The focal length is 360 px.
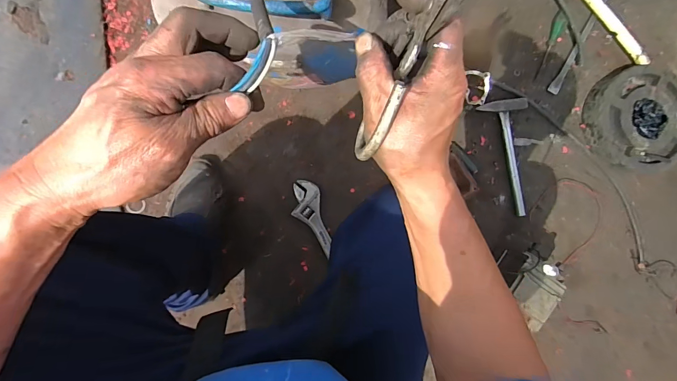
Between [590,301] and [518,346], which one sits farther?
[590,301]

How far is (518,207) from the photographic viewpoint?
0.76m

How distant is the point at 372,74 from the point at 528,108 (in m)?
0.65

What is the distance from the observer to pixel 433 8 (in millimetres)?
202

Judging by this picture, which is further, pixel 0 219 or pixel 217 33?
pixel 217 33

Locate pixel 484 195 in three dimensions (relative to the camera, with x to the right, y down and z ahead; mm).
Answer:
(325, 12, 777)

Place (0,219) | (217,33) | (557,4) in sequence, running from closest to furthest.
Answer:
(0,219)
(217,33)
(557,4)

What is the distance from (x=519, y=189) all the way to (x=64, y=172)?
768mm

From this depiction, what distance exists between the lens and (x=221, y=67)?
0.21 metres

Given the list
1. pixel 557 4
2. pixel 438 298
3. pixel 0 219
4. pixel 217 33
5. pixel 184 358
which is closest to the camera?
pixel 0 219

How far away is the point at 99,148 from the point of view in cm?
19.1

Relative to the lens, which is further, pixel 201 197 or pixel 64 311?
pixel 201 197

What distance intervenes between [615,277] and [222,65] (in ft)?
3.18

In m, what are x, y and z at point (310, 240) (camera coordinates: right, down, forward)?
(-0.054, 0.100, 0.727)

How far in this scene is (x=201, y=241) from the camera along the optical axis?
23.76 inches

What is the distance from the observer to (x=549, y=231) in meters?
0.81

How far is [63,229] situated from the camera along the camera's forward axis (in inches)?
8.39

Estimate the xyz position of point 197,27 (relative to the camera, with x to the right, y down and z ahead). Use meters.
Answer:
(-0.087, -0.101, 0.225)

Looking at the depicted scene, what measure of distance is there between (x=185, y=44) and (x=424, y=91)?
5.95 inches

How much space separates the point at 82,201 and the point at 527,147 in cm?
80.5

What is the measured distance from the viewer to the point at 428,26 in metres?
0.21

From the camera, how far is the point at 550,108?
2.487 feet

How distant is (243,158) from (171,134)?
51.2 centimetres
